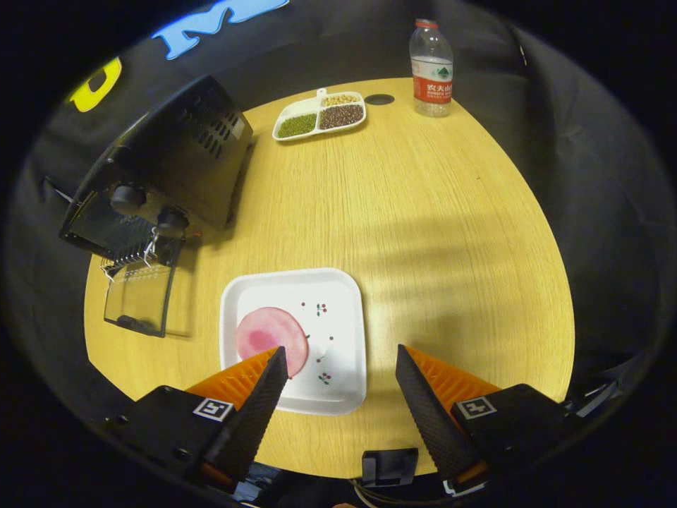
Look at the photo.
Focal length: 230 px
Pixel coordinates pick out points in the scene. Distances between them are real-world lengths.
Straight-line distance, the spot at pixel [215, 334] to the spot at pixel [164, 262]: 5.3 inches.
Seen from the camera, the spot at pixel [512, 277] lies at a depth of 6.2 inches.
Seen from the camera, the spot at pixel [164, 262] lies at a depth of 9.4 inches.
